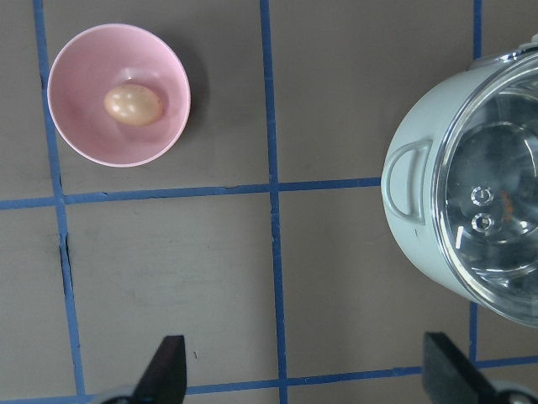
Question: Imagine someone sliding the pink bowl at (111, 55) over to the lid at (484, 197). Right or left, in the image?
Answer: right

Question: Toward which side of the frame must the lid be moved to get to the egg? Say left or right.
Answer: left

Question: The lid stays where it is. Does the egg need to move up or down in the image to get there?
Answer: down

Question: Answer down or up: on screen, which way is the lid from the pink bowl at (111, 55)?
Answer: down

